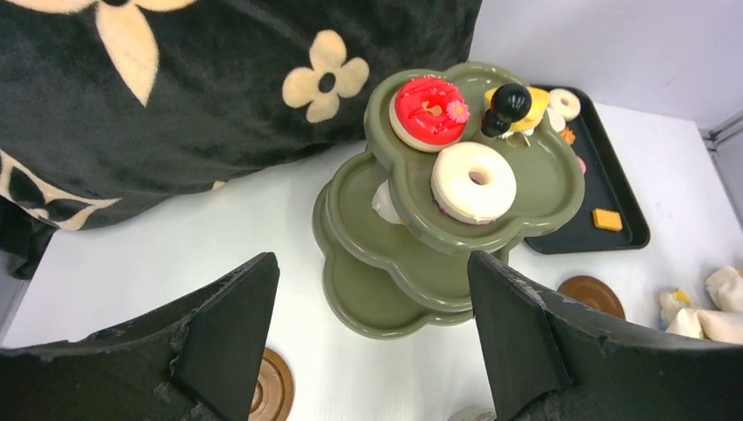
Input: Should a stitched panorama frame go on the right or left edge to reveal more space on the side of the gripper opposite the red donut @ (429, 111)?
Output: Left
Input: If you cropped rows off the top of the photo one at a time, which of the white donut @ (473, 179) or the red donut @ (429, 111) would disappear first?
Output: The red donut
